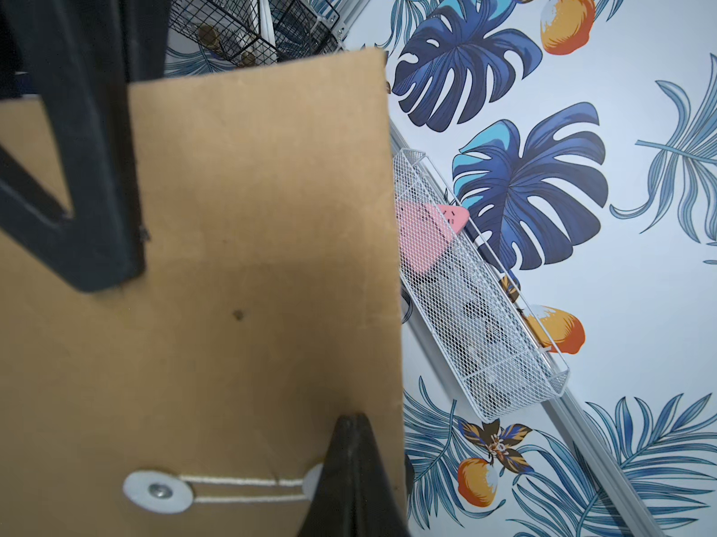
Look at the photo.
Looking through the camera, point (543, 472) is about 0.51 m away.
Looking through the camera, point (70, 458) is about 0.10 m away.
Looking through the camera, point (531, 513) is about 0.52 m away.
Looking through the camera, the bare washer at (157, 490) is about 0.10 m away.
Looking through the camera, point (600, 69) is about 0.44 m away.
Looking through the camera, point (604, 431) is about 0.46 m away.
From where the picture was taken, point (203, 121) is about 0.07 m away.
